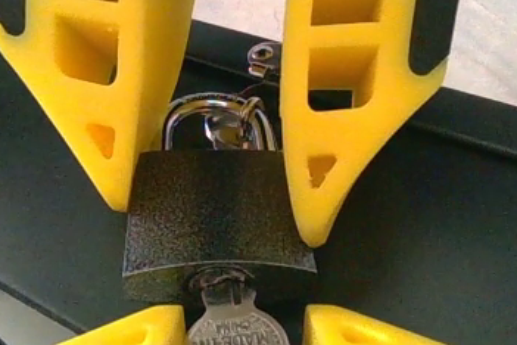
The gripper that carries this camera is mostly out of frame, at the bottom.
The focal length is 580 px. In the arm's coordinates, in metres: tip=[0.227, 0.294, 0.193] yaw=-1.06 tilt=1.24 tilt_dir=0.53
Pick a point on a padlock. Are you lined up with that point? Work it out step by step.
Padlock: at (217, 214)
Spot straight below the gripper: (245, 338)
Offset right in the picture ~ -0.004 m
Offset up in the picture ~ 0.017 m
Picture right, in the arm's axes = (cos(yaw), sin(yaw)) = (cos(-1.06), sin(-1.06)) = (0.489, -0.872)
Picture up, in the arm's axes = (-sin(yaw), cos(yaw)) = (0.872, 0.489)
Move = offset right * picture right + offset up * picture up = -0.004 * (0.489, -0.872) + 0.017 * (0.872, 0.489) = (0.013, 0.012) m
Goal = tip + move = (0.227, 0.294) + (0.013, 0.012) = (0.240, 0.306) m
Distance to move = sqrt(0.013**2 + 0.012**2) = 0.018 m
Lined up (within 0.02 m)? 0.018 < 0.02, so yes
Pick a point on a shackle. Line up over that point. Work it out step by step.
Shackle: at (211, 120)
Spot straight below the gripper: (245, 338)
Offset right in the picture ~ -0.007 m
Offset up in the picture ~ 0.049 m
Picture right, in the arm's axes = (cos(yaw), sin(yaw)) = (cos(-1.06), sin(-1.06)) = (0.489, -0.872)
Picture up, in the arm's axes = (-sin(yaw), cos(yaw)) = (0.872, 0.489)
Move = offset right * picture right + offset up * picture up = -0.007 * (0.489, -0.872) + 0.049 * (0.872, 0.489) = (0.039, 0.030) m
Goal = tip + move = (0.227, 0.294) + (0.039, 0.030) = (0.266, 0.324) m
Distance to move = sqrt(0.039**2 + 0.030**2) = 0.049 m
Lined up to begin with (within 0.02 m)? 0.049 >= 0.02, so no
